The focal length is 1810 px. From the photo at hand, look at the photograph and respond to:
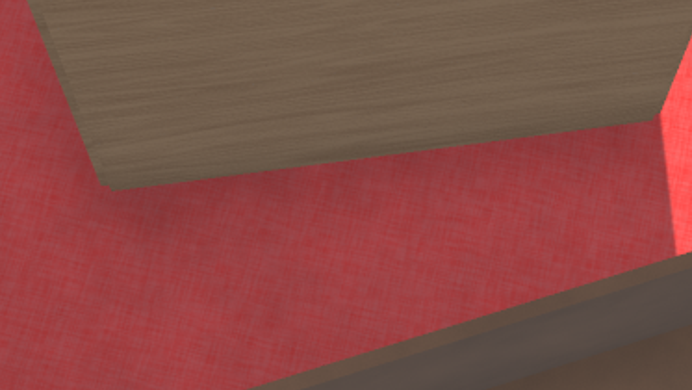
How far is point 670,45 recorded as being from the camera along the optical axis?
0.848m

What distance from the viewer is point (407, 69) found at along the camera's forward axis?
2.734 ft

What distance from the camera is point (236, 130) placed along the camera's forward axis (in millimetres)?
876

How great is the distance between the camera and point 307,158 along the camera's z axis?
0.925 metres

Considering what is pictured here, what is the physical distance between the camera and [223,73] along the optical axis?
80.9 centimetres

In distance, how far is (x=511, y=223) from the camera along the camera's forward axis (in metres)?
0.923

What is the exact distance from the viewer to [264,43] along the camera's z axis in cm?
78.5

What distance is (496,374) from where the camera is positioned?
86.7 centimetres
